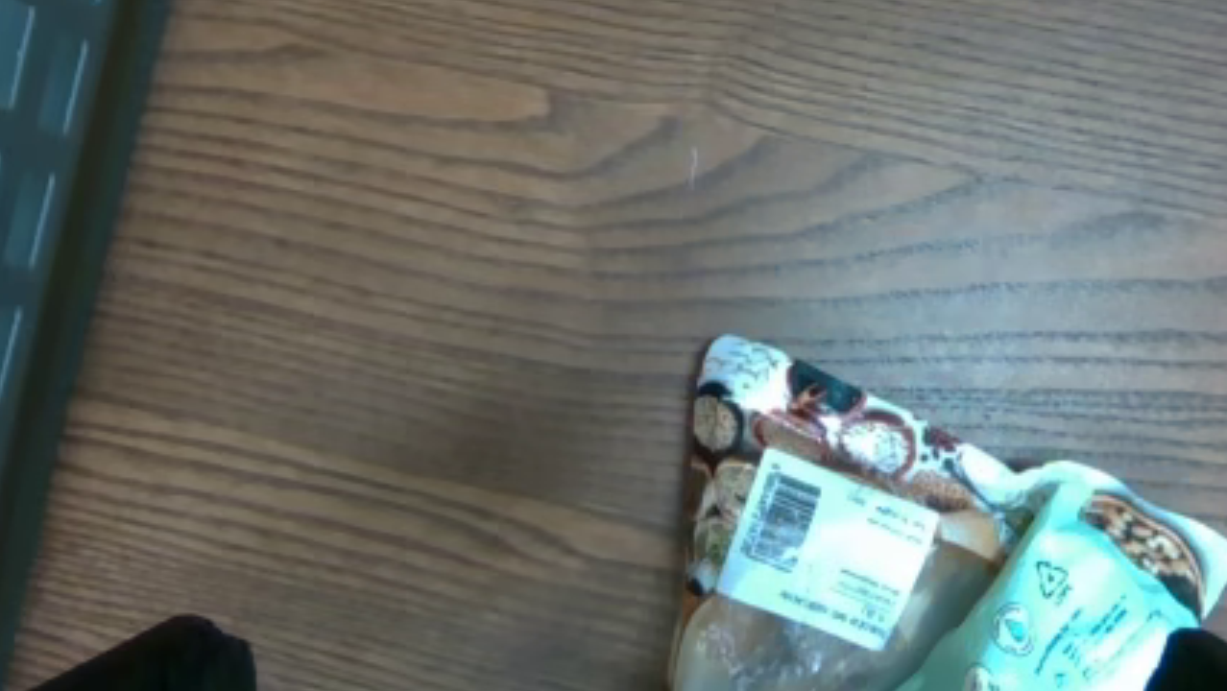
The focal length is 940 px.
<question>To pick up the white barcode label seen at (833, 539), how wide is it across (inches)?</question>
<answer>roughly 1.9 in</answer>
